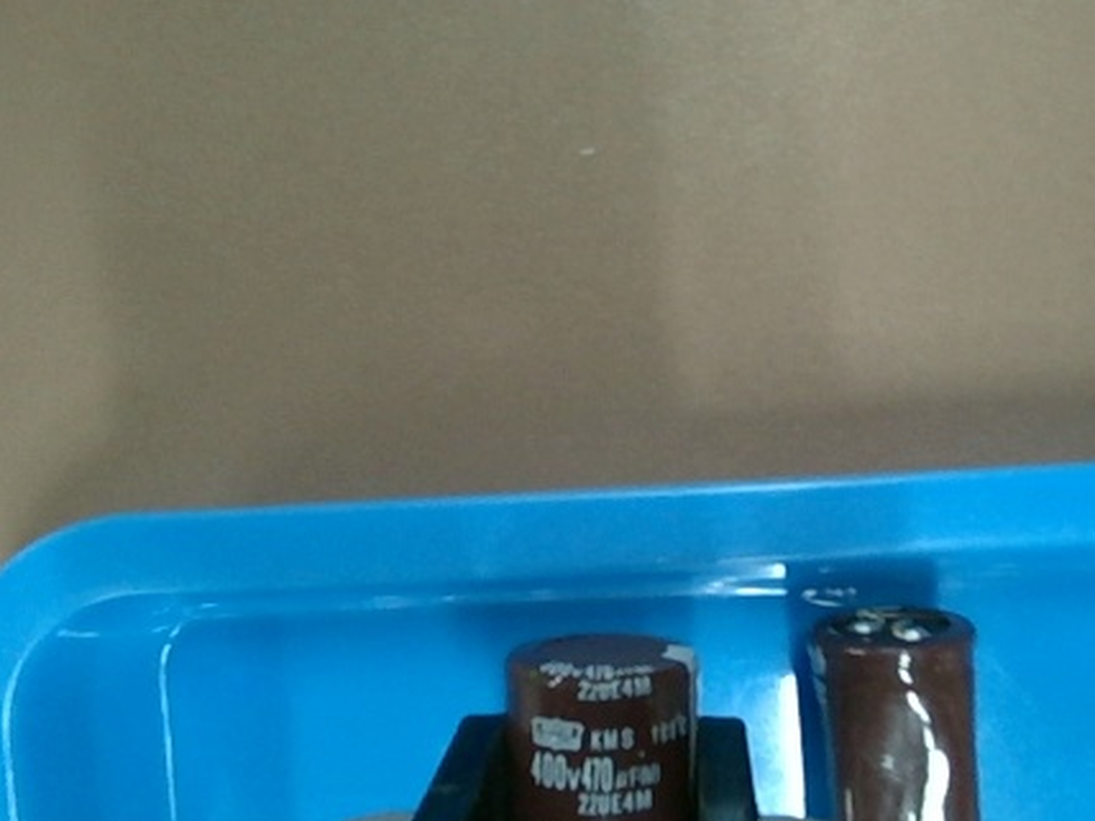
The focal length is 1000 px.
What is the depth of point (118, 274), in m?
0.192
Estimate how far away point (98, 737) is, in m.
0.182
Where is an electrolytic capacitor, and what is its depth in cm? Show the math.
Pixel: (894, 666)
Opposite edges: (830, 747), (973, 742)
Apparent span = sqrt((973 - 830)^2 + (747 - 742)^2) = 143 px
Real span: about 2.5 cm
Distance from the camera = focal length * real span / apparent span = 1000 * 2.5 / 143 = 17.5 cm
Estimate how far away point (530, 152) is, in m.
0.190
